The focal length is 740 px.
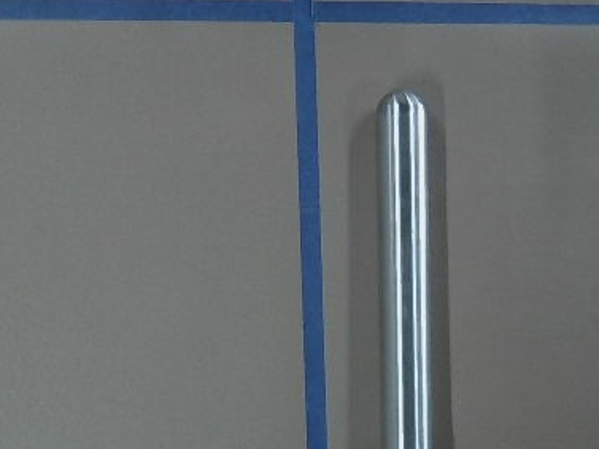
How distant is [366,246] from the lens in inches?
13.98

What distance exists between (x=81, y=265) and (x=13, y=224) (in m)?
0.035

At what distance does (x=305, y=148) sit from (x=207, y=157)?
4.6 cm

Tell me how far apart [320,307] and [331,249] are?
28mm

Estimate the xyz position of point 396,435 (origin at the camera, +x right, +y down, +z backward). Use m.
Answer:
(0.045, 0.098, -0.335)

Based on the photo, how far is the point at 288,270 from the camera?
1.161 ft

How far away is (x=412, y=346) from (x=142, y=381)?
0.127 meters

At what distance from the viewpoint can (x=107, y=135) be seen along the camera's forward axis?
0.353 metres

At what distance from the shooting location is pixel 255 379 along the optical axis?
0.353 meters

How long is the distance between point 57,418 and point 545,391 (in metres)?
0.235

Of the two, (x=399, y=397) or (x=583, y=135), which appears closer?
(x=399, y=397)

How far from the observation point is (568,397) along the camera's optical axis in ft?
1.169

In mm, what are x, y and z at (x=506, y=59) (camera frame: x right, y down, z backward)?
(101, -81, -358)

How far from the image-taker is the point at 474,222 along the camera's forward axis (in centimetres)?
35.7

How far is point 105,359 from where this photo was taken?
35.1 cm

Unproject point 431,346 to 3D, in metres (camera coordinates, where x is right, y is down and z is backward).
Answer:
(0.064, 0.060, -0.354)

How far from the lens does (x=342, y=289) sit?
0.354 meters

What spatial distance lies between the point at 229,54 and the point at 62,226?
0.110 m

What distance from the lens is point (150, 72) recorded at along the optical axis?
0.354 meters
